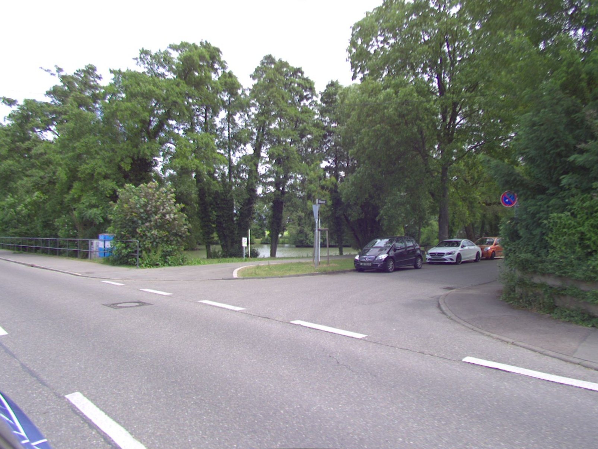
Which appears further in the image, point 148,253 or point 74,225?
point 74,225

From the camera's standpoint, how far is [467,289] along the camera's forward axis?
414 inches

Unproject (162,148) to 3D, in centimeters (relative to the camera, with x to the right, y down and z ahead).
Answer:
(-878, -474, 2418)

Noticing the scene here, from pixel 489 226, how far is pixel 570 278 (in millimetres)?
74054

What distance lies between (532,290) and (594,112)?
3.53 m

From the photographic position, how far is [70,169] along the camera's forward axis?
924 inches

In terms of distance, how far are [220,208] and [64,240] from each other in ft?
41.6

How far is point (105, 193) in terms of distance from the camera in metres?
24.4

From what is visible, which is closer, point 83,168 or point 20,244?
point 83,168

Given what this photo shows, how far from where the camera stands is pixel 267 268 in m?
17.3

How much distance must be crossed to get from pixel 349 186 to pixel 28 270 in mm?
18514

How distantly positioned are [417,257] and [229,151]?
21.8m

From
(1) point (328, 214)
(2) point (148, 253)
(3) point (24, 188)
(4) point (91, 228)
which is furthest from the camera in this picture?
(1) point (328, 214)

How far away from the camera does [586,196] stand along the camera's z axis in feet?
20.9

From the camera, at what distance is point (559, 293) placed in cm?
692

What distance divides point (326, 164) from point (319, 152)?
1520mm

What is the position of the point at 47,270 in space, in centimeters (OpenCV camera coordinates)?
(-1128, 199, 1691)

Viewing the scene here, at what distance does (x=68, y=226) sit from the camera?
24.1 metres

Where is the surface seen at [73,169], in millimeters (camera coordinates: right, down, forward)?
(-14256, -3396, 23835)

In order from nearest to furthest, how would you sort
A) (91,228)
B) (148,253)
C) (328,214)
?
1. (148,253)
2. (91,228)
3. (328,214)

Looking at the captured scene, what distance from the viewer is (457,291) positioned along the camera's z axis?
10216 mm

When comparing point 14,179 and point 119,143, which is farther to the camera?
point 14,179

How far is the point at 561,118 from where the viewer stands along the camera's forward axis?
6929mm
